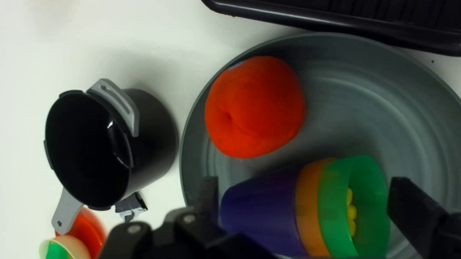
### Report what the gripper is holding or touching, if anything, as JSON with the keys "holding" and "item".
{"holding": true, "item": "stack of nested colored cups"}

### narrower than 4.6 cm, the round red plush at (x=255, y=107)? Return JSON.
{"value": false}

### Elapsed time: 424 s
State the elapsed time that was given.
424 seconds

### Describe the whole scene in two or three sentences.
A large grey round dish on a white surface contains a soft-looking red-orange round object and a stack of purple, orange and green cups, with something yellow inside the green one. A black pot-like container with grey handles stands to the left, and part of a black ridged object shows at the top. Dark gripper parts are visible along the bottom, on either side of the cups.

